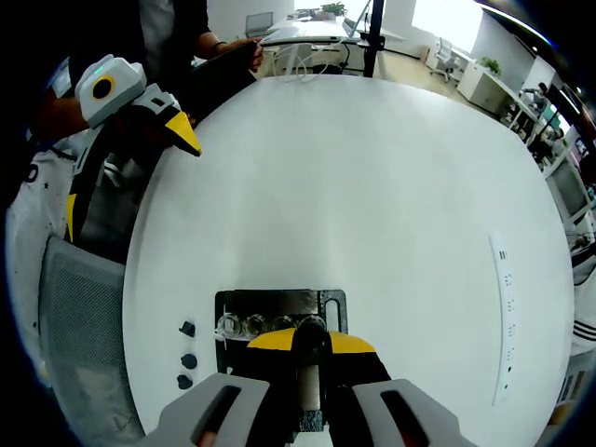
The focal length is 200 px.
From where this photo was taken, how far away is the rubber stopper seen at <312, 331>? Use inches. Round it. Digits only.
5
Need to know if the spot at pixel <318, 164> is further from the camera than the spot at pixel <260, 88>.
No
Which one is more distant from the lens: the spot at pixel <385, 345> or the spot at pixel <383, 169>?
spot at pixel <383, 169>
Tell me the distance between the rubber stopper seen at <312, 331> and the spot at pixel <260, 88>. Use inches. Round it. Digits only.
19
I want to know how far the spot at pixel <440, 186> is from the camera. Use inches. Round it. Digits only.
10
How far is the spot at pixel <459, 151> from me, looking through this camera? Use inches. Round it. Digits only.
11
